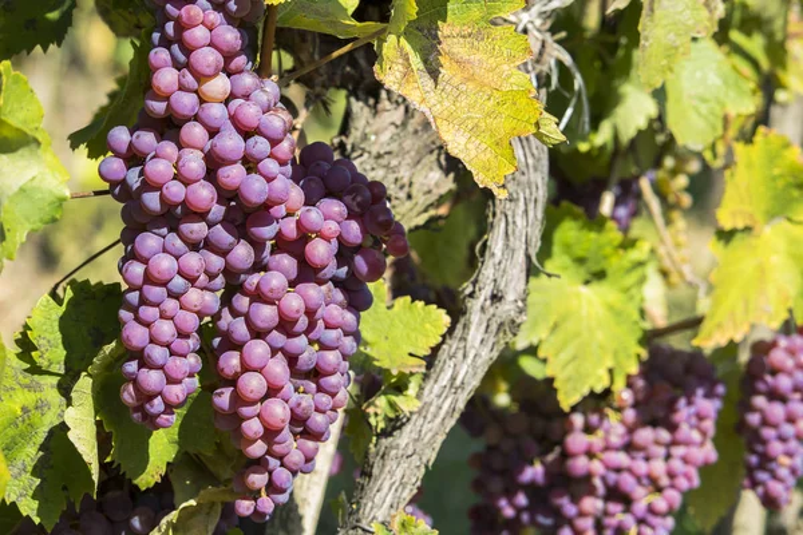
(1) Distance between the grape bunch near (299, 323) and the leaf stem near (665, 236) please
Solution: 0.490 metres
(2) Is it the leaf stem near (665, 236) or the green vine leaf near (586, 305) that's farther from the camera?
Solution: the leaf stem
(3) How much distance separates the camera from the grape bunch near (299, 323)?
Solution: 0.646 metres
